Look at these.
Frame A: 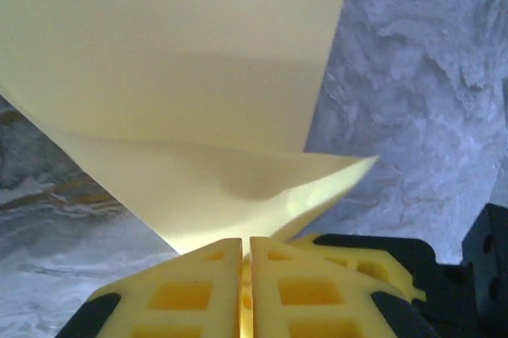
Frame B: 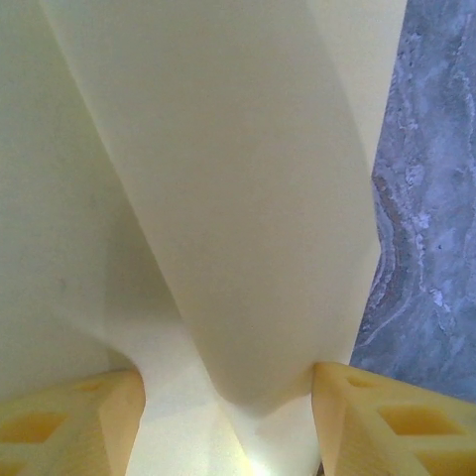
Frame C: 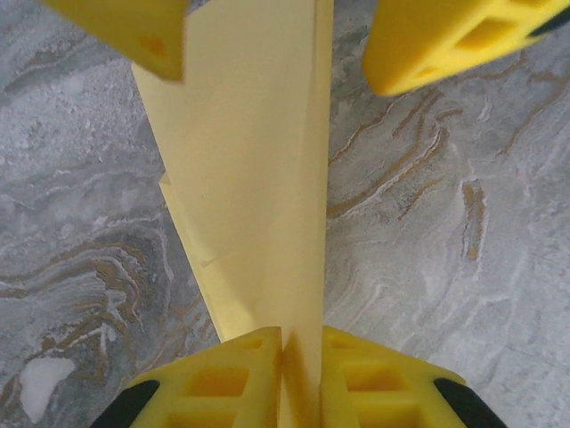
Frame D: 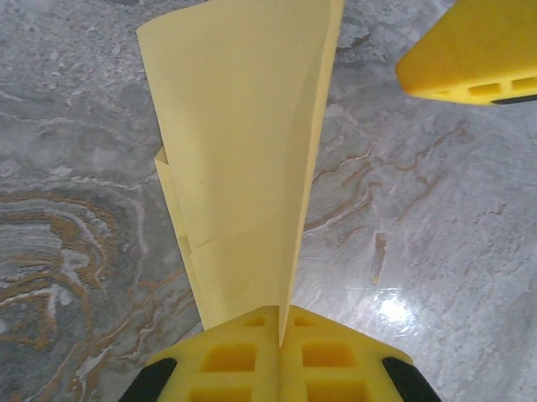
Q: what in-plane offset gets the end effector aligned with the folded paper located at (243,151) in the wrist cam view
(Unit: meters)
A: left 0.014 m, up 0.030 m
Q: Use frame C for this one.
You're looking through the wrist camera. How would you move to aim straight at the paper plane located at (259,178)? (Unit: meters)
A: left 0.012 m, up 0.032 m
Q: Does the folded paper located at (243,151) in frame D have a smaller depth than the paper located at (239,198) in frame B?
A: no
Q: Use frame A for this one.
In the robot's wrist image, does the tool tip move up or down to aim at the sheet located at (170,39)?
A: up
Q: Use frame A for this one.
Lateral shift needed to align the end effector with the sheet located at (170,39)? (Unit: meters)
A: left 0.019 m
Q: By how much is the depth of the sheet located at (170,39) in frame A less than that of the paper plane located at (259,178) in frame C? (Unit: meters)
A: 0.025 m
